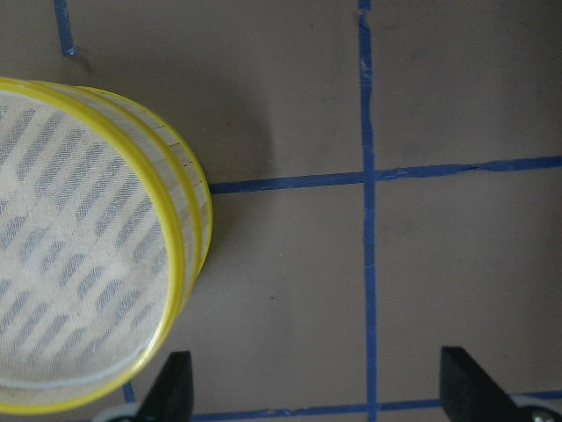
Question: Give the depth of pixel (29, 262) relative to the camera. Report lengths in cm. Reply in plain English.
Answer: Roughly 28.7 centimeters from the viewpoint.

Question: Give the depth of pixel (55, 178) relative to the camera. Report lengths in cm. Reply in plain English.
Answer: Roughly 27.3 centimeters from the viewpoint.

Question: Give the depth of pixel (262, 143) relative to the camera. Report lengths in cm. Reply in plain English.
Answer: Roughly 35.2 centimeters from the viewpoint.

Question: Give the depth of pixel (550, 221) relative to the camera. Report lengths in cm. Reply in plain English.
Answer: Roughly 36.6 centimeters from the viewpoint.

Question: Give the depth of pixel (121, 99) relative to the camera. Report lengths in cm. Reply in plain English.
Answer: Roughly 32.4 centimeters from the viewpoint.

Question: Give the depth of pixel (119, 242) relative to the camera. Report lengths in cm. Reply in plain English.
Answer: Roughly 28.3 centimeters from the viewpoint.

